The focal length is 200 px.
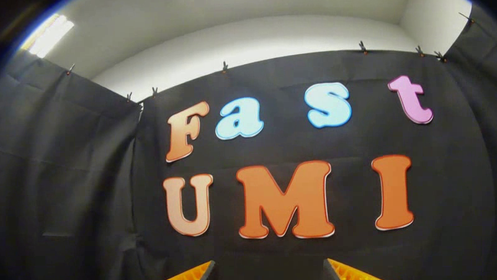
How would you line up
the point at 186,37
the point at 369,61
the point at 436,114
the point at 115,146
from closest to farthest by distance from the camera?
1. the point at 436,114
2. the point at 369,61
3. the point at 115,146
4. the point at 186,37

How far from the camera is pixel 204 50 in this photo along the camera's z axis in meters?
1.62

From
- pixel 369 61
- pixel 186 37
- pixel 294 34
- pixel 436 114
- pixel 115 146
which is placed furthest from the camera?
pixel 186 37

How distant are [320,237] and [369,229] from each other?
182 millimetres

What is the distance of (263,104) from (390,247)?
85.5 centimetres

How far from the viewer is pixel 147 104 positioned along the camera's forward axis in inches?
52.79

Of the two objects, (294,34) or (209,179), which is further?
(294,34)

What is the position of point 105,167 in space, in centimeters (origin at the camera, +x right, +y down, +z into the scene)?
(-84.4, 12.6, 97.0)

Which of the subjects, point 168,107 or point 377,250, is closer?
point 377,250

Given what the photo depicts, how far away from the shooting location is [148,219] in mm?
958

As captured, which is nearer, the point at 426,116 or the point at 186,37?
the point at 426,116

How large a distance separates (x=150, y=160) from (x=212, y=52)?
1.11 meters

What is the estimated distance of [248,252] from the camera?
2.215 ft

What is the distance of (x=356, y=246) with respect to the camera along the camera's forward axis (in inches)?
21.10

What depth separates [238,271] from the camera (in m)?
0.65

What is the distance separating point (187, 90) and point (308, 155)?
2.842ft

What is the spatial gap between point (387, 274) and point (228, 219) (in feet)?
2.27

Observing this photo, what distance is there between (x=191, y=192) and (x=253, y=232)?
369 mm

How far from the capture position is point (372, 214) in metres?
0.56

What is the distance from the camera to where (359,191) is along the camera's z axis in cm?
61.6

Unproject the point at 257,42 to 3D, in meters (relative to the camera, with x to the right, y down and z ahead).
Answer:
(0.049, -0.911, 1.479)

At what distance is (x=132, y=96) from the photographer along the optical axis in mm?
1633

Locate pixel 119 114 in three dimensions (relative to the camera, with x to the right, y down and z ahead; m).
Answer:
(-0.894, -0.257, 1.209)
